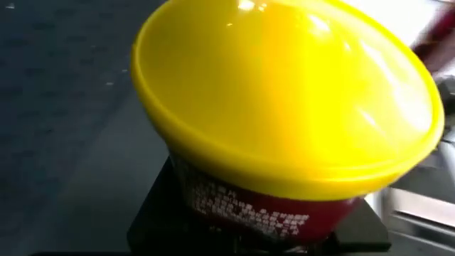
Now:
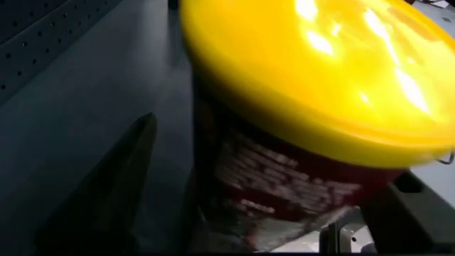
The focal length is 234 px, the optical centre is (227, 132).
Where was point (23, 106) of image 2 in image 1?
[109, 143]
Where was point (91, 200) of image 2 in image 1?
on the gripper
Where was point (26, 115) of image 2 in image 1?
[113, 153]
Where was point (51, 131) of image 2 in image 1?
[137, 170]
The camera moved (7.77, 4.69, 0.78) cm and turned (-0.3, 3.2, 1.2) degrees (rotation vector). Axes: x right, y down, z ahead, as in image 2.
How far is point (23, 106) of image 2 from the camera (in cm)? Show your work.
Match in image 1: (109, 143)
Lens distortion: small
With the camera's turn undone = (109, 143) rotated by (0.3, -3.2, -1.2) degrees = (92, 145)
Shift in x = 92 - 23 = 69 px
Pixels from centre = 92 - 227 = -135 px
Depth = (focal length * move right - pixels from centre * move ahead) / shift = (234 * 7.77 - (-135) * 0.78) / 69 = (1818.18 - (-105.3)) / 69 = 1923.48 / 69 = 27.9 cm
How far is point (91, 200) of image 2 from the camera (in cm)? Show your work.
Match in image 1: it moves with the camera, so can't triangulate
Estimated depth: about 7.3 cm
